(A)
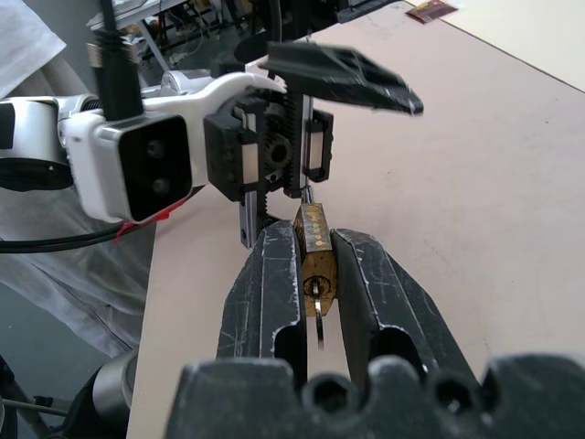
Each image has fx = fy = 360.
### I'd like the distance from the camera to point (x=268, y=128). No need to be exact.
From where the picture was taken, point (x=268, y=128) is about 0.18 meters away.

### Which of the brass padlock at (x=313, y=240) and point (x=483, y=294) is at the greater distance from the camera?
Comparing how far the brass padlock at (x=313, y=240) and point (x=483, y=294) are from the camera, the farther is point (x=483, y=294).

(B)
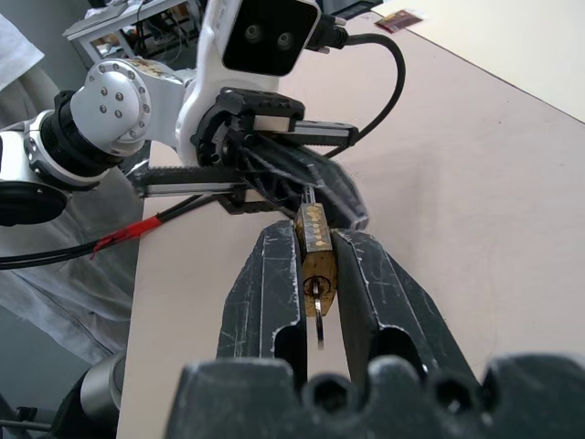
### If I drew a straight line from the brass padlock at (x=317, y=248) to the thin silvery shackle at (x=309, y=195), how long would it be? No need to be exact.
The Euclidean distance from the brass padlock at (x=317, y=248) to the thin silvery shackle at (x=309, y=195) measures 0.05 meters.

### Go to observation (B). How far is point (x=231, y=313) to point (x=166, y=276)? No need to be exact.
Between point (x=231, y=313) and point (x=166, y=276), the distance is 0.26 meters.

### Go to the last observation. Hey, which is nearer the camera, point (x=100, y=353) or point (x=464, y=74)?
From the camera's viewpoint, the closer of point (x=100, y=353) and point (x=464, y=74) is point (x=464, y=74).

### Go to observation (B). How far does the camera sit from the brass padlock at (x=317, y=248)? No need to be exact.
Measured from the camera, the brass padlock at (x=317, y=248) is 0.09 meters away.

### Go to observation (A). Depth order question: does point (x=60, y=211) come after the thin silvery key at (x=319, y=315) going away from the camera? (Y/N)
Y.

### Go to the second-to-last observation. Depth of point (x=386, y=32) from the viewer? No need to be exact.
Measured from the camera, point (x=386, y=32) is 0.51 meters away.

